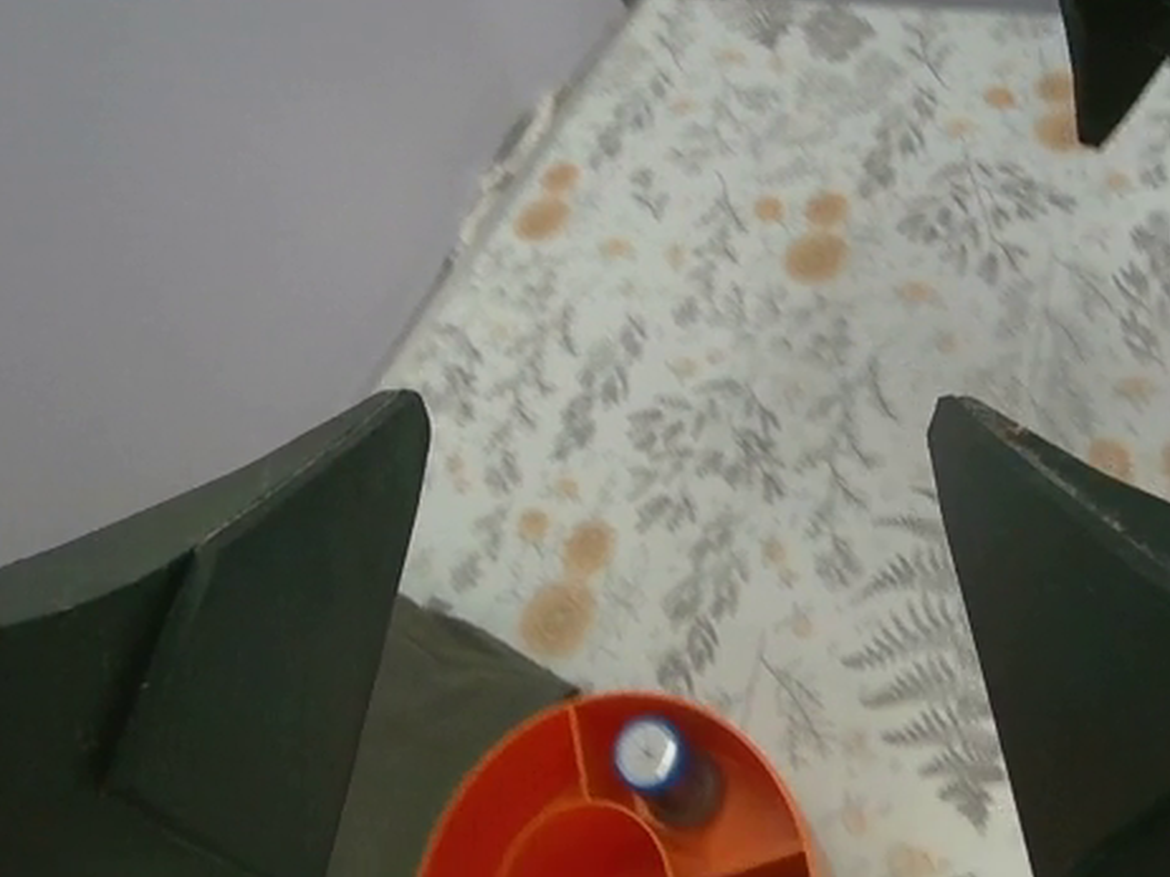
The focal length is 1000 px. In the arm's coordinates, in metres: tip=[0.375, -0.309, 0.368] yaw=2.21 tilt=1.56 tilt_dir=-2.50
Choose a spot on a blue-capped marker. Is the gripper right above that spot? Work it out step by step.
Blue-capped marker: at (663, 767)
Where the gripper would land: (876, 846)
Gap right in the image ≈ -0.069 m
Gap up in the image ≈ 0.014 m
Image right, in the arm's axes = (cos(yaw), sin(yaw)) = (cos(2.21), sin(2.21)) = (-0.597, 0.803)
Image up, in the arm's axes = (-sin(yaw), cos(yaw)) = (-0.803, -0.597)
Move = gap right · image right + gap up · image up = -0.069 · (-0.597, 0.803) + 0.014 · (-0.803, -0.597) = (0.030, -0.064) m
Target = tip + move = (0.375, -0.309) + (0.030, -0.064) = (0.405, -0.373) m
Distance to move = √(0.030² + (-0.064)²) = 0.071 m
Lined up (within 0.02 m)? 0.071 ≥ 0.02, so no
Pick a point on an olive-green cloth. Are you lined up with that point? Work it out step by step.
Olive-green cloth: at (456, 688)
Where the gripper would land: (876, 846)
Gap right in the image ≈ -0.182 m
Gap up in the image ≈ 0.064 m
Image right, in the arm's axes = (cos(yaw), sin(yaw)) = (cos(2.21), sin(2.21)) = (-0.597, 0.803)
Image up, in the arm's axes = (-sin(yaw), cos(yaw)) = (-0.803, -0.597)
Move = gap right · image right + gap up · image up = -0.182 · (-0.597, 0.803) + 0.064 · (-0.803, -0.597) = (0.057, -0.184) m
Target = tip + move = (0.375, -0.309) + (0.057, -0.184) = (0.432, -0.493) m
Distance to move = √(0.057² + (-0.184)²) = 0.193 m
Lined up (within 0.02 m)? 0.193 ≥ 0.02, so no
